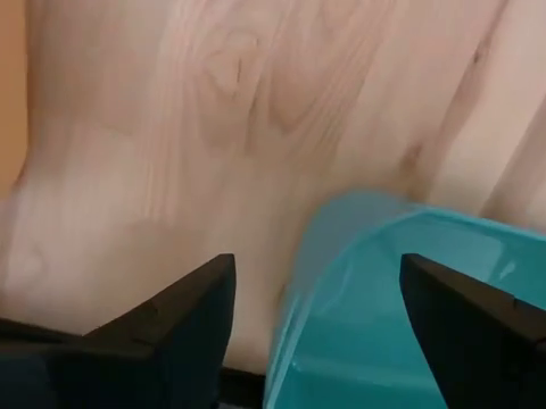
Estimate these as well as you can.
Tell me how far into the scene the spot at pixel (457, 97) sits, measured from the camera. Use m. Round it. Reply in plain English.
Seen from the camera, the spot at pixel (457, 97) lies at a depth of 0.18m.

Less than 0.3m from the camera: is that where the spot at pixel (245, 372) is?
Yes.

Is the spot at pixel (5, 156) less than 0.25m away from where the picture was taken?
Yes.

